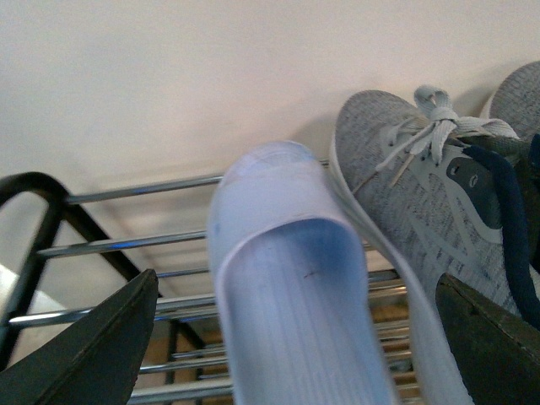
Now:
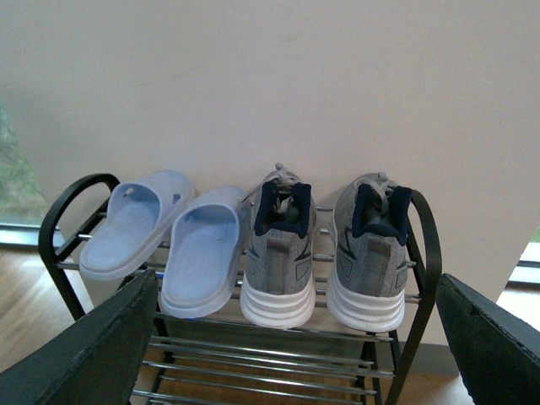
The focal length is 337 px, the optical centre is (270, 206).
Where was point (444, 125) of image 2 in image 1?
out of view
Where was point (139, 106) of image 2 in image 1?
out of view
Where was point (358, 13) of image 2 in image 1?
out of view
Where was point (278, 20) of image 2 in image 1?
out of view
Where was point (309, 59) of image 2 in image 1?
out of view
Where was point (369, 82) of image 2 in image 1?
out of view
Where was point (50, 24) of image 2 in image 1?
out of view
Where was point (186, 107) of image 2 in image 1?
out of view
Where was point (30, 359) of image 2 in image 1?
on the gripper
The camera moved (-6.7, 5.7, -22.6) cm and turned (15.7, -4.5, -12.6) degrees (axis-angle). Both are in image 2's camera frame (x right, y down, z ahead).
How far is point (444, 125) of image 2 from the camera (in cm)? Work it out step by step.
Match in image 1: out of view, so can't triangulate
Depth ~ 49.3 cm
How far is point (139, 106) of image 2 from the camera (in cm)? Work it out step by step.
Match in image 1: out of view, so can't triangulate
Depth ~ 54.3 cm
